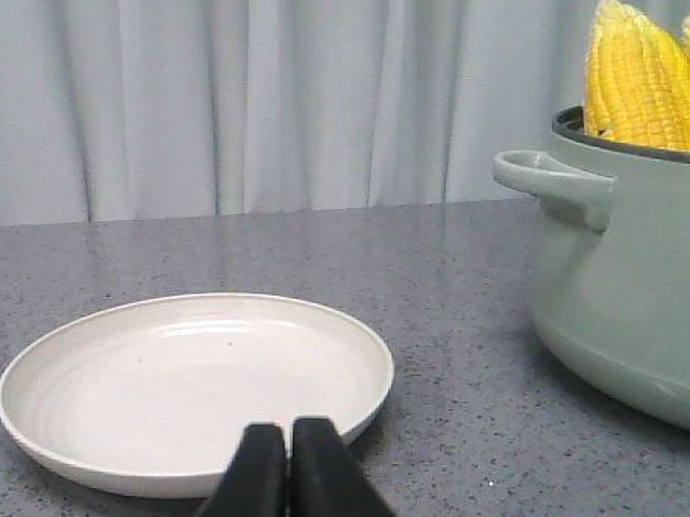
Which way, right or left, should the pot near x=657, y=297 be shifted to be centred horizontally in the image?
Left

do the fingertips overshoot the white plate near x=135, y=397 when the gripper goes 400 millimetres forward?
Yes

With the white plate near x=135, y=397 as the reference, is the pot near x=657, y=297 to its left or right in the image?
Right

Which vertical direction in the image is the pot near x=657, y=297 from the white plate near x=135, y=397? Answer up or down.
Up

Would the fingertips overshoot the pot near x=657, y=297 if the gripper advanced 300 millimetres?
Yes

